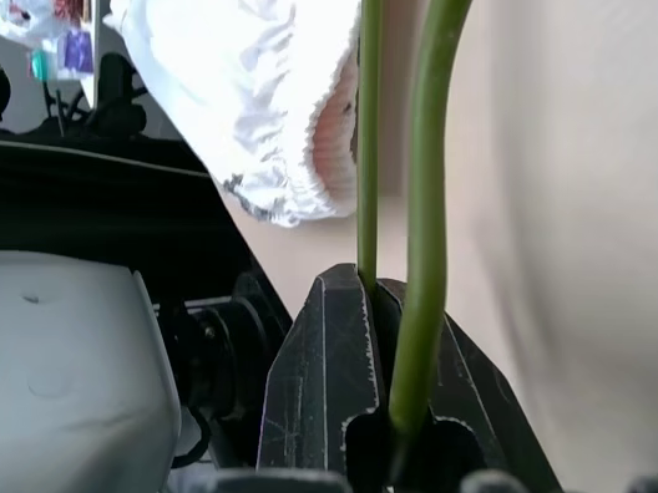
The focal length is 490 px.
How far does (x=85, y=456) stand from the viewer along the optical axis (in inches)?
10.53

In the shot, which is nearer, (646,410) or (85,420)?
(646,410)

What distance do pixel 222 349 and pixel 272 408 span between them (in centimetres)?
30.2

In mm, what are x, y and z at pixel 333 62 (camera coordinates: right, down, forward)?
(2, -57, 153)

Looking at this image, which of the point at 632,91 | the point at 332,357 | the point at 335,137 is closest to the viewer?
the point at 332,357

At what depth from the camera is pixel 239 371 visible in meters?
0.35

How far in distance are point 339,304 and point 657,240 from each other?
0.07m

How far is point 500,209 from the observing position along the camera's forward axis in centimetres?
11.9

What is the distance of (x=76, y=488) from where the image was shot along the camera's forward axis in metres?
0.26

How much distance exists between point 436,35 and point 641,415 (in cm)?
9.2

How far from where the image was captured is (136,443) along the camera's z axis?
0.29 m

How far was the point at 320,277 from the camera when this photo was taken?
84 millimetres

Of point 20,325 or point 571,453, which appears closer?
point 571,453

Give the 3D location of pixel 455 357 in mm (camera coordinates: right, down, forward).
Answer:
(17, 15, 67)

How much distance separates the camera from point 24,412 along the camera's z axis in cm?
26.4

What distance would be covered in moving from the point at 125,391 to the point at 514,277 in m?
0.25

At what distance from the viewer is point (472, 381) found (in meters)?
0.06

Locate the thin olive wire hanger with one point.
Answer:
(426,208)
